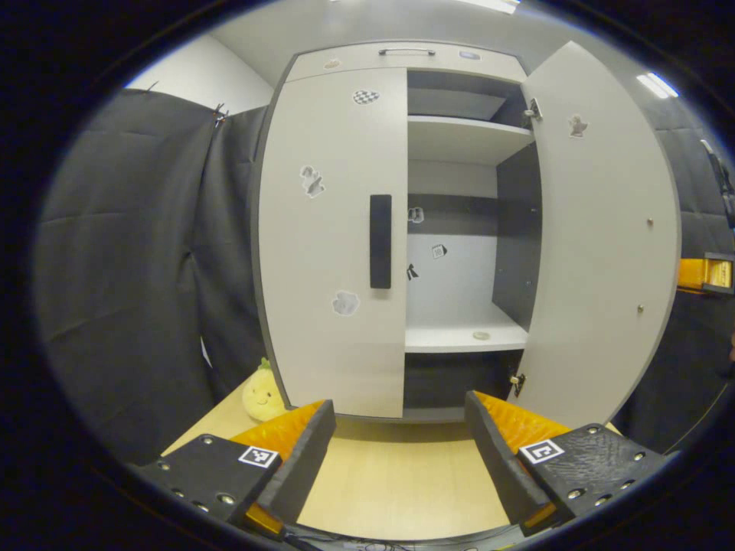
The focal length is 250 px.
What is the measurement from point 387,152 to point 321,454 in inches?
15.71

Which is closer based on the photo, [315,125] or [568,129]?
[568,129]

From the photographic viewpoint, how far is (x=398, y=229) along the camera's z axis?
34.7 centimetres

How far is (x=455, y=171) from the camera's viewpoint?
55.4 centimetres

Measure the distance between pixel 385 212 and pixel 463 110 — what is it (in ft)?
1.592

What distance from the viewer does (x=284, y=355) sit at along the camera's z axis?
16.80 inches

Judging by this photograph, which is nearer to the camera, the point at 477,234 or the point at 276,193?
the point at 276,193

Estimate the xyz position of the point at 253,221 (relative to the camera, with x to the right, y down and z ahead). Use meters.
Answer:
(-0.197, -0.104, 0.380)

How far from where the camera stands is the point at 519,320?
447mm

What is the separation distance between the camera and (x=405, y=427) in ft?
1.661

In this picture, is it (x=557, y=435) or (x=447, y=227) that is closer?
(x=557, y=435)

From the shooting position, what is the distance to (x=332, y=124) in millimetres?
328

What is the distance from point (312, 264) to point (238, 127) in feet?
3.240

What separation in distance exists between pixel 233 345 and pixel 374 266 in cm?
85.9

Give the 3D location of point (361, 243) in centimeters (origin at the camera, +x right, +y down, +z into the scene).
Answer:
(-0.9, -5.4, 36.1)

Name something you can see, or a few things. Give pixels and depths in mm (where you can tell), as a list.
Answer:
- table (396, 483)
- shoe cabinet (336, 229): 363 mm

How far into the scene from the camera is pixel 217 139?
0.785 metres

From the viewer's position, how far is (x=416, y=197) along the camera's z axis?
1.922 ft
